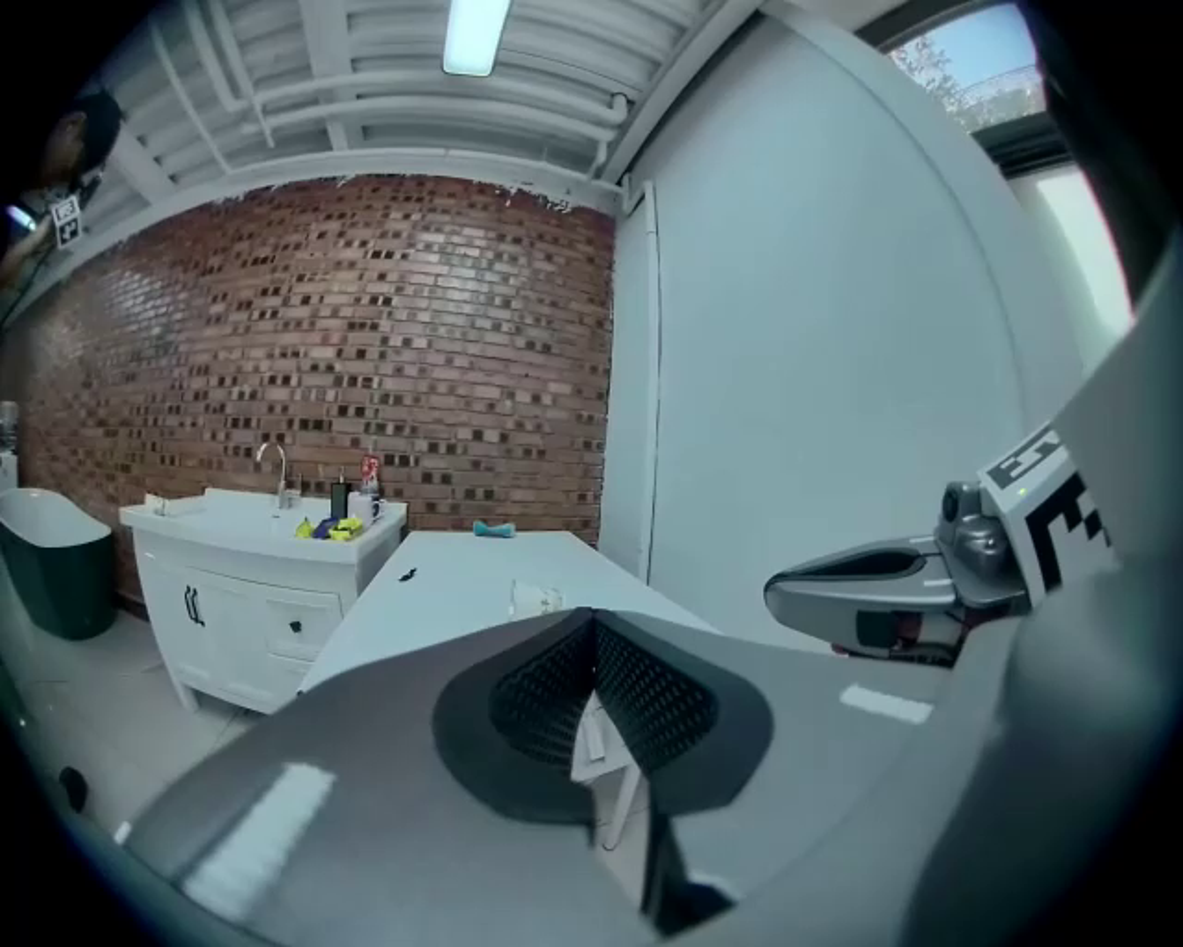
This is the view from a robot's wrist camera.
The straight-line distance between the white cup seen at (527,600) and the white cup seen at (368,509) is 0.763m.
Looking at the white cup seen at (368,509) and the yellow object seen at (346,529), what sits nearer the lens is the yellow object.
